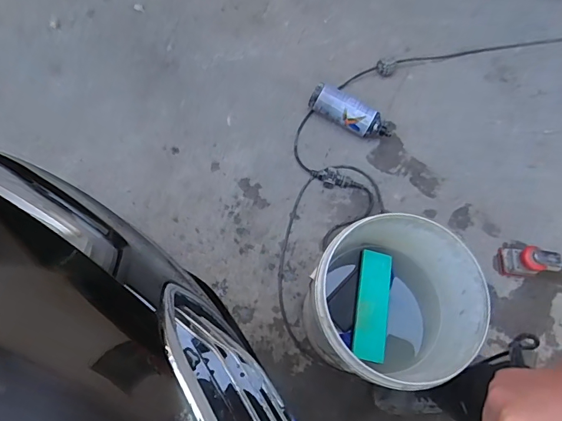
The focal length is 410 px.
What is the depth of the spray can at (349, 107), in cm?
128.2
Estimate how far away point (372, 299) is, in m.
0.878
